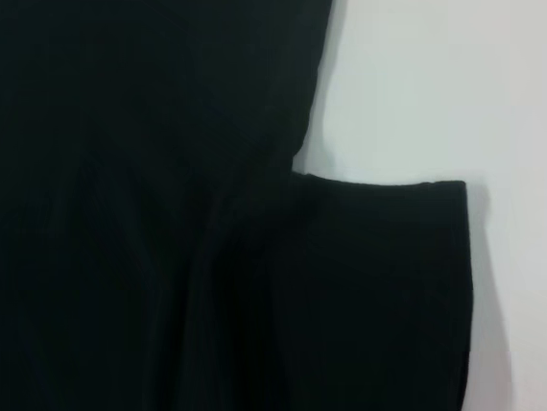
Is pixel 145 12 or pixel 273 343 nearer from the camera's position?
pixel 273 343

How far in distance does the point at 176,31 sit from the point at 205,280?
5.57 inches

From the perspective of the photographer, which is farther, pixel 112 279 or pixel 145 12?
pixel 145 12

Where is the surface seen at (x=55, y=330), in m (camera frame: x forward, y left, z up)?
(0.247, 0.092, -0.053)

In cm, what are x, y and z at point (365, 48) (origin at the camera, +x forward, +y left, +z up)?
(27.0, -4.2, 7.2)

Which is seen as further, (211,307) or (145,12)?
(145,12)

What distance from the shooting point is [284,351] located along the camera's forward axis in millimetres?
218

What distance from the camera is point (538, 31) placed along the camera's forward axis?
25.1 cm

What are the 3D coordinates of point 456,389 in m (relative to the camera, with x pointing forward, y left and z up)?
(0.198, -0.062, -0.062)

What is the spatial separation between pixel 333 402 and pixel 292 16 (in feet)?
0.596

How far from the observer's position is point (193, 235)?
248mm

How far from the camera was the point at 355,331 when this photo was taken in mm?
215

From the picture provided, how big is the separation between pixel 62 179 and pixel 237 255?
0.336ft

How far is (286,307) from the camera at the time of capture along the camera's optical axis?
226 millimetres

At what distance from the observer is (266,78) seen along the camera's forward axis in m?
0.275

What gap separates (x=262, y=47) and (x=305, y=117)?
0.049 metres

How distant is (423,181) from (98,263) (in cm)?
14.3

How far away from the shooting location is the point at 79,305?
249 millimetres

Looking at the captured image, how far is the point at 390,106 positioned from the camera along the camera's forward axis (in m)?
0.253

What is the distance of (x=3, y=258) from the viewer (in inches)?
10.64

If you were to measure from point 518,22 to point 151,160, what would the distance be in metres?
0.173
